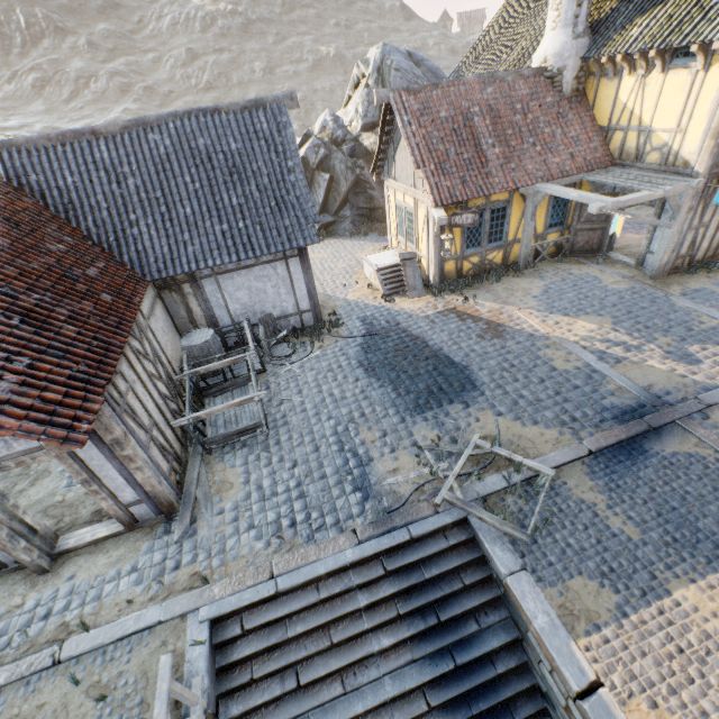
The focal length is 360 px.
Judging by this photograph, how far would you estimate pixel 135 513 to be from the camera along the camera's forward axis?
656 cm

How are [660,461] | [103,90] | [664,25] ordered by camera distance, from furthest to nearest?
1. [103,90]
2. [664,25]
3. [660,461]

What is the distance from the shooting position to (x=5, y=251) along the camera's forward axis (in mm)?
6312

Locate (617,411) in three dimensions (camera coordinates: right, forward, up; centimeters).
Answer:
(538, 750, -109)

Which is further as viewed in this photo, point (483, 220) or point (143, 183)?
point (483, 220)

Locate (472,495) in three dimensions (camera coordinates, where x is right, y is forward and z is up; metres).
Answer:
(1.99, 6.35, -2.41)

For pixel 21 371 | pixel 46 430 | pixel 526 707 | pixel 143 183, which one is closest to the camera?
pixel 46 430

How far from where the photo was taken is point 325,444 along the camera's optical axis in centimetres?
778

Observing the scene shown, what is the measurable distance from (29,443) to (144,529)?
259cm

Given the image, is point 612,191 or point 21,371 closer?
point 21,371

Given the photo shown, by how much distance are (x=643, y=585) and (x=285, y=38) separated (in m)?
91.4

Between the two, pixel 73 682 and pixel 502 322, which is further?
pixel 502 322

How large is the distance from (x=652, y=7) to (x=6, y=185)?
680 inches

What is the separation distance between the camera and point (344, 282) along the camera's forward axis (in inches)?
558

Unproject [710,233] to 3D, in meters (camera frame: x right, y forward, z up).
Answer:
(10.83, 11.09, 3.90)

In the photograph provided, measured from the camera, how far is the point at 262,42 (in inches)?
2601

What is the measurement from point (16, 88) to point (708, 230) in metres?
81.7

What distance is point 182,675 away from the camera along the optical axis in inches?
192

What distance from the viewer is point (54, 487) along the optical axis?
777 centimetres

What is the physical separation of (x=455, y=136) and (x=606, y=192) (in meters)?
5.83

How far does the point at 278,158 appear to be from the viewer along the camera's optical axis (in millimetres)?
9344

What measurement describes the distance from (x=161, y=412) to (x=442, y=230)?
374 inches

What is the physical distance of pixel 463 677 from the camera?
17.9 ft
